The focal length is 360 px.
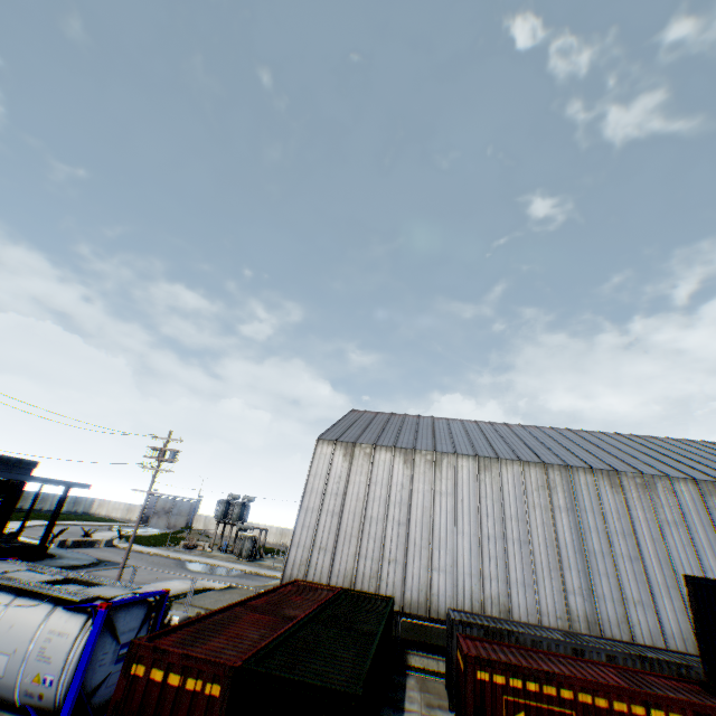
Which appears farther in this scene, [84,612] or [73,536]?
[73,536]

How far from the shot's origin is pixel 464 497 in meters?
23.2

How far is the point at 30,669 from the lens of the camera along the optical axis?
384 inches

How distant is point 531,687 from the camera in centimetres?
1021

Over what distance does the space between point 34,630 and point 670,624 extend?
27.1 m

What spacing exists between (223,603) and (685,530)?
91.0 ft

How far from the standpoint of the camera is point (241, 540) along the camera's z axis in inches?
1770

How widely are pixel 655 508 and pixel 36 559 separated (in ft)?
145

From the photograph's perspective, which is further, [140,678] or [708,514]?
[708,514]

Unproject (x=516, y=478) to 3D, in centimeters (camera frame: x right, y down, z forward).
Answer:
(1045, 794, 2364)

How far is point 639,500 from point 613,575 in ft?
16.5

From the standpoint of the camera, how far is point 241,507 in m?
50.5

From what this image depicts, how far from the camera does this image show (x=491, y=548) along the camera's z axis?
21266mm

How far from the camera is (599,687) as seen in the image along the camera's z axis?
32.8 ft

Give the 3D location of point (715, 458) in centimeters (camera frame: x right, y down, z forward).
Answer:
(2755, 772, 2759)

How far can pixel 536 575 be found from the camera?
20188 mm

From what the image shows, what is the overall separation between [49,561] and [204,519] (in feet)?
145

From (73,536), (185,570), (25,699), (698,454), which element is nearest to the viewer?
(25,699)

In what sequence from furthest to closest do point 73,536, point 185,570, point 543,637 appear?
point 73,536, point 185,570, point 543,637

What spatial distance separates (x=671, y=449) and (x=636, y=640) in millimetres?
17969

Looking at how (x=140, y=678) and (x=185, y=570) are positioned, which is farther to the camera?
(x=185, y=570)

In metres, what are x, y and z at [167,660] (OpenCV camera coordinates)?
(-4.14, 6.57, 7.78)

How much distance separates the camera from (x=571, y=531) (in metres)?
21.3
